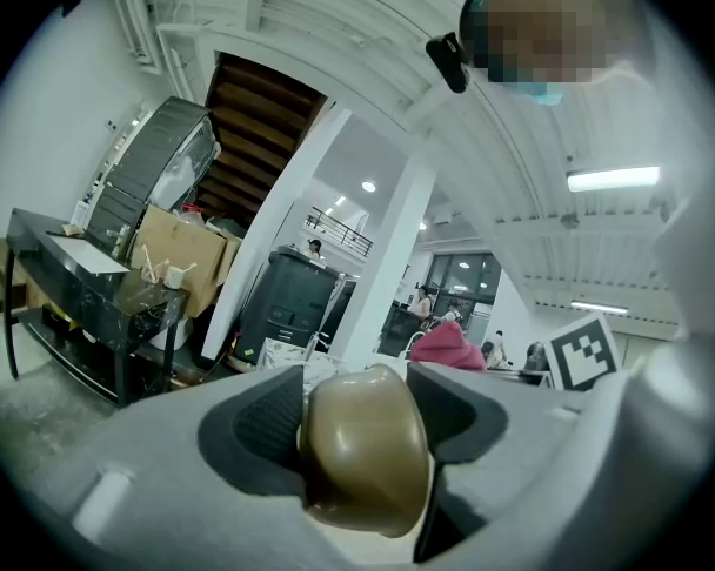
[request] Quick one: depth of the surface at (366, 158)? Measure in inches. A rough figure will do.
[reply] ~171 inches
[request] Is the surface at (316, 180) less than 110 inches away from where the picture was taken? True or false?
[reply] false
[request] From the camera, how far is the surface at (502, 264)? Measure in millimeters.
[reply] ~2601 millimeters
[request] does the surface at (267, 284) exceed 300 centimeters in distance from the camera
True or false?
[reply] false
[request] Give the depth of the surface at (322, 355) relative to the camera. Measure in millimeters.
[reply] ~1026 millimeters
